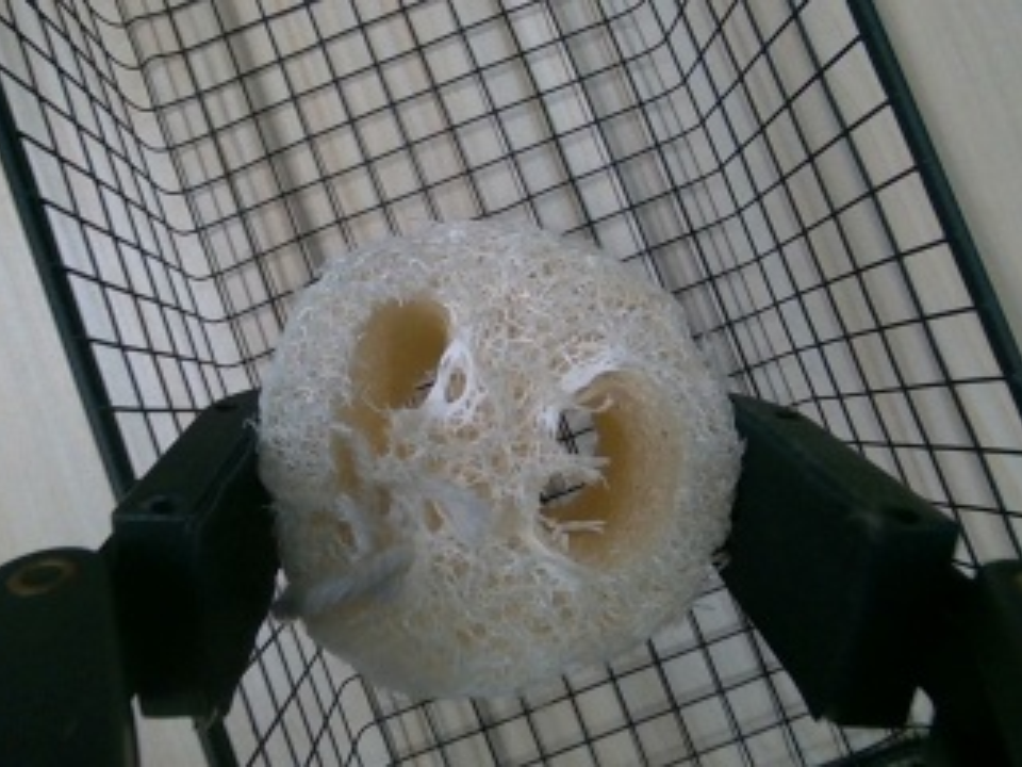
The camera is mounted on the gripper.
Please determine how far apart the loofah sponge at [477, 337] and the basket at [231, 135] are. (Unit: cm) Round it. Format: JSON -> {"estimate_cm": 16}
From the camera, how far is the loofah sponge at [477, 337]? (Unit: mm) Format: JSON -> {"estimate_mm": 74}
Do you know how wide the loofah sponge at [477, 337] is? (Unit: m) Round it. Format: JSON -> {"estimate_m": 0.05}
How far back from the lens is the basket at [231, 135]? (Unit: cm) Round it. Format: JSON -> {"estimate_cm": 20}
